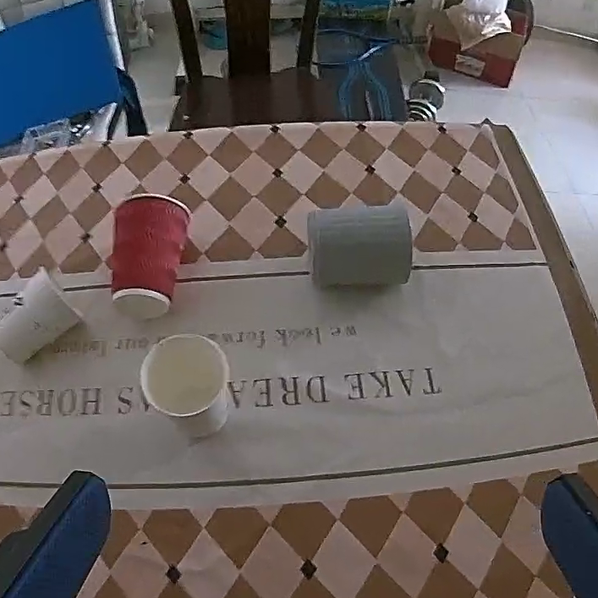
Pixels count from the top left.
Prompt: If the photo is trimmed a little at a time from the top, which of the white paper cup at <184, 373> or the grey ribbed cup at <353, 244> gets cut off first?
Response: the grey ribbed cup

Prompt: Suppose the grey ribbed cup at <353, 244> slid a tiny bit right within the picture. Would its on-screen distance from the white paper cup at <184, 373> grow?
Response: yes

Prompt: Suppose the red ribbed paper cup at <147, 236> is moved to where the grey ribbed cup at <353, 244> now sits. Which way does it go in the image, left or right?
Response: right

